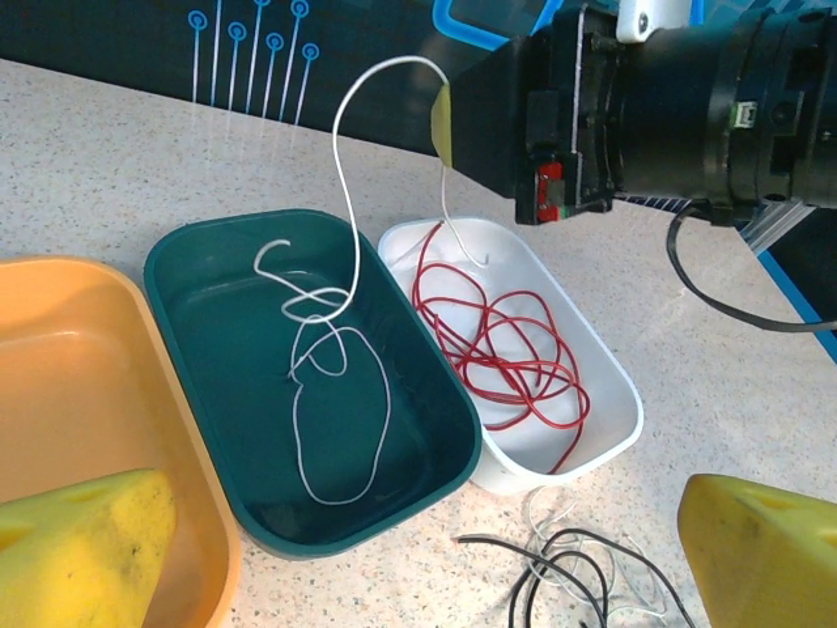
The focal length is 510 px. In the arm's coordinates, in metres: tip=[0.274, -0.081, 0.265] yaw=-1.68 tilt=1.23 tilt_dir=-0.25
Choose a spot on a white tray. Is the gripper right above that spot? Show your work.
White tray: pixel (615, 394)
Where the gripper would land: below the picture
Error right in the picture ≈ 0.249 m
Error up in the picture ≈ 0.201 m
Picture right, in the arm's axes = (cos(yaw), sin(yaw)) = (cos(-1.68), sin(-1.68)) = (-0.109, -0.994)
Picture up, in the arm's axes = (-sin(yaw), cos(yaw)) = (0.994, -0.109)
Move = error right × picture right + error up × picture up = 0.249 × (-0.109, -0.994) + 0.201 × (0.994, -0.109) = (0.173, -0.269) m
Target = tip + move = (0.274, -0.081) + (0.173, -0.269) = (0.447, -0.350) m
Length of the move = √(0.173² + (-0.269)²) = 0.320 m
Lined up (within 0.02 m)? 0.320 ≥ 0.02, so no
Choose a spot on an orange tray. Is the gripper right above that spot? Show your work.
Orange tray: pixel (79, 380)
Where the gripper would land: below the picture
Error right in the picture ≈ -0.144 m
Error up in the picture ≈ 0.147 m
Picture right, in the arm's axes = (cos(yaw), sin(yaw)) = (cos(-1.68), sin(-1.68)) = (-0.109, -0.994)
Picture up, in the arm's axes = (-sin(yaw), cos(yaw)) = (0.994, -0.109)
Move = error right × picture right + error up × picture up = -0.144 × (-0.109, -0.994) + 0.147 × (0.994, -0.109) = (0.162, 0.127) m
Target = tip + move = (0.274, -0.081) + (0.162, 0.127) = (0.436, 0.046) m
Length of the move = √(0.162² + 0.127²) = 0.206 m
Lined up (within 0.02 m)? 0.206 ≥ 0.02, so no
